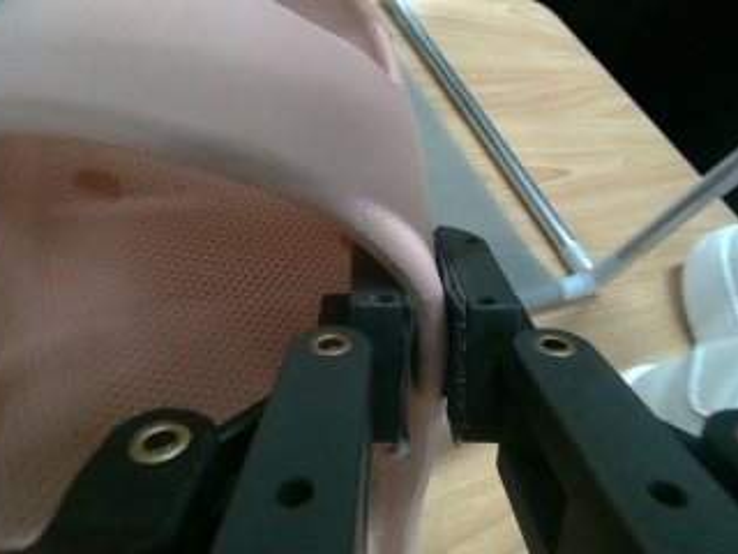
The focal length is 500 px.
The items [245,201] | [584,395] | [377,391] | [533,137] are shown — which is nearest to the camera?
[584,395]

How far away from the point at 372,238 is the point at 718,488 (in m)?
0.058

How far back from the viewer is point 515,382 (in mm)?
74

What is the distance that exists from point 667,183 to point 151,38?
0.380m

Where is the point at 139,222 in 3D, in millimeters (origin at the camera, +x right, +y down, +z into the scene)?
(-65, -15, 143)

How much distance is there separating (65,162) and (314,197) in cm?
8.5

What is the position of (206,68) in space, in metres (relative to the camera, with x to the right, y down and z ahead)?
(-0.027, -0.034, 0.083)

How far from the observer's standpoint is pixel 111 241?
13.9 cm

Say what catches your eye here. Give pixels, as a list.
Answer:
- soft pink foam slipper (183, 174)

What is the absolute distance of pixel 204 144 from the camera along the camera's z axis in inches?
2.96

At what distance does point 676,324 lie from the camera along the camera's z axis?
0.270 m

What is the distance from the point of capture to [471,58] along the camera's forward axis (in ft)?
1.170

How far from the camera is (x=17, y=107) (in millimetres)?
72

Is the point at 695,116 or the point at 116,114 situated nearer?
the point at 116,114

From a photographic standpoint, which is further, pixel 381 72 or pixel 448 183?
pixel 448 183

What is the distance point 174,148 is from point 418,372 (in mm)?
56

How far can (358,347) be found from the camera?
7.5cm

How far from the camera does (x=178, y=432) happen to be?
63mm
